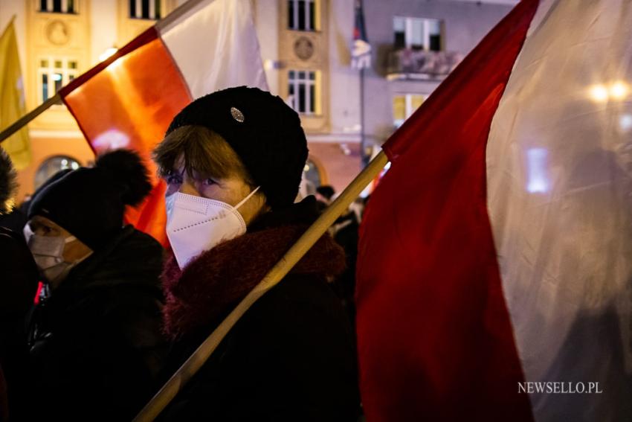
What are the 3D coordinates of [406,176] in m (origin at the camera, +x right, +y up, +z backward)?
(0.32, 0.12, -2.46)

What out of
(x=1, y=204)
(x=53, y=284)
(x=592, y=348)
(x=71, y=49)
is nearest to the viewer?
(x=592, y=348)

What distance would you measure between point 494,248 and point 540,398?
0.48 meters

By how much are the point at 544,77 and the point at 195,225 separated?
1235 millimetres

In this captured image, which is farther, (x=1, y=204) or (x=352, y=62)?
(x=352, y=62)

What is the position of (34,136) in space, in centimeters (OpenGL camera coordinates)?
(-871, 230, -2173)

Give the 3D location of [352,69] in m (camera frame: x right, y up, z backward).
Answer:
(1.33, 5.11, -25.38)

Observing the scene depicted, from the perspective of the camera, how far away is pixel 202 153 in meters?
1.88

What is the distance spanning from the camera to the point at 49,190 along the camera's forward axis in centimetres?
323

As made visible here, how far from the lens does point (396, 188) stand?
247 cm

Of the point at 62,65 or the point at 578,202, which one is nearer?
the point at 578,202

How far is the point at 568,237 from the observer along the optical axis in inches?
85.9

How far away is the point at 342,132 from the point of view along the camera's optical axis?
992 inches

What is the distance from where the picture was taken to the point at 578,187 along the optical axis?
2188mm

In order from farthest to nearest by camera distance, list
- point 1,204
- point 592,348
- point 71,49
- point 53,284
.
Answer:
point 71,49, point 53,284, point 1,204, point 592,348

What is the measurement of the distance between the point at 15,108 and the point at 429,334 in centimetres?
468

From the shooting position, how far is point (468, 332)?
225 centimetres

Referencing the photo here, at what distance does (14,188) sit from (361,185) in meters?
1.34

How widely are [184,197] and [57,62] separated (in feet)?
72.5

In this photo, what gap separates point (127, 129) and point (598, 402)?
3.47 metres

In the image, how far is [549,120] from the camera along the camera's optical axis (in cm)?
227

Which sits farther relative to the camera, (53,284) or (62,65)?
(62,65)

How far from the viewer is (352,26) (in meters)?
25.3
